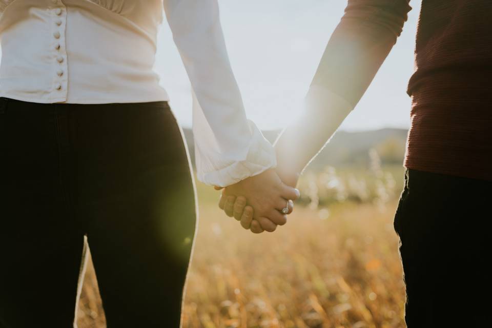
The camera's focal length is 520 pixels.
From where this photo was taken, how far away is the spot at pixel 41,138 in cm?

76.2 cm

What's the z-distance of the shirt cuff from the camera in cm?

84.4 cm

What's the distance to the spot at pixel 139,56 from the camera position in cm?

81.8 cm

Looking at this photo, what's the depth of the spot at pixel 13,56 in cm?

78.4 cm

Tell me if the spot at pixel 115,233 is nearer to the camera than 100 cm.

yes

